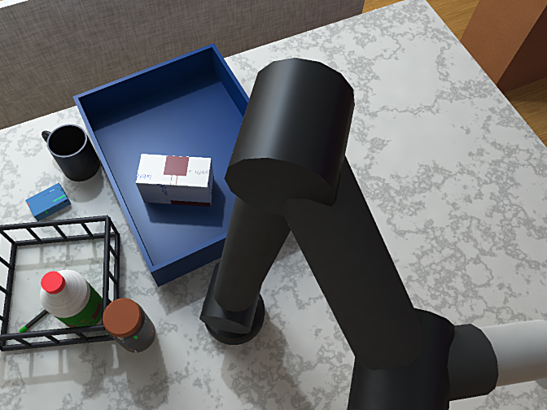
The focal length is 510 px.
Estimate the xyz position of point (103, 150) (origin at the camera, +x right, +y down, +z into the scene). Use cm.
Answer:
(-33.6, -10.7, 99.1)

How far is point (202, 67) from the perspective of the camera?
3.490ft

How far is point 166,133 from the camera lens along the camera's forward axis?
1015mm

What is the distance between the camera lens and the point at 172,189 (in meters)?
0.888

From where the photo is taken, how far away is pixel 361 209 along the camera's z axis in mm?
369

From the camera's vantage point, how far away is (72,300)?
727 mm

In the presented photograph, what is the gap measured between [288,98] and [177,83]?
778 mm

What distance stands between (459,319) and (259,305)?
13.29 inches

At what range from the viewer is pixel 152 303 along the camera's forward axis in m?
0.859

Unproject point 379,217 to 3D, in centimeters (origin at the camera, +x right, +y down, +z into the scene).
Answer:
(19.5, 2.3, 94.9)

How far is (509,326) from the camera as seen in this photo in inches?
17.97

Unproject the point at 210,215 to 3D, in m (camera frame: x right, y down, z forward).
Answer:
(-0.117, 0.019, 0.936)

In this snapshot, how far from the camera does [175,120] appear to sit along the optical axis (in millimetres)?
1030

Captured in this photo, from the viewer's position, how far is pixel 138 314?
73.0 centimetres

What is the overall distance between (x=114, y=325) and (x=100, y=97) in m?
0.482

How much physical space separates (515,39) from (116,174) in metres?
1.352

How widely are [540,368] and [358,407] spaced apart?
165 millimetres

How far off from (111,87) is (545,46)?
145.0cm
